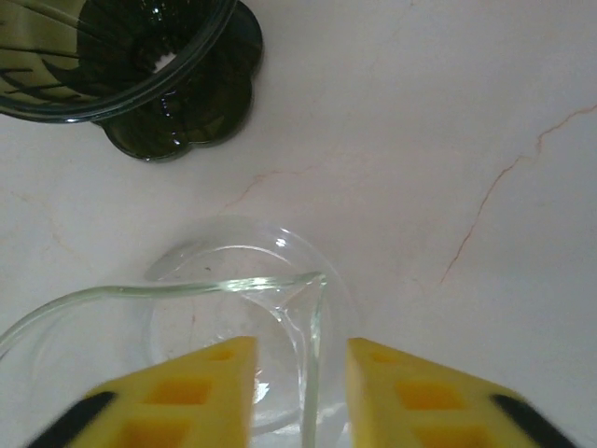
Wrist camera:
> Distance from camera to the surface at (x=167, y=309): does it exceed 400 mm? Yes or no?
No.
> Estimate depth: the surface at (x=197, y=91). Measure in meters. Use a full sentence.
Relative to the camera, the surface at (x=197, y=91) sits at a depth of 0.172 m.
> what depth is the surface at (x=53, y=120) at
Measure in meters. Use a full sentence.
The surface at (x=53, y=120) appears at a camera distance of 0.105 m.
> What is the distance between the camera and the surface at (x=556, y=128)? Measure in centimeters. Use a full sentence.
Seen from the camera, the surface at (x=556, y=128) lies at a depth of 18.0 cm.
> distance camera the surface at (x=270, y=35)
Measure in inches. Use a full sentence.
The surface at (x=270, y=35) lies at roughly 7.4 in from the camera.
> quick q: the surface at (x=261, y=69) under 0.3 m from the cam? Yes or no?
Yes.
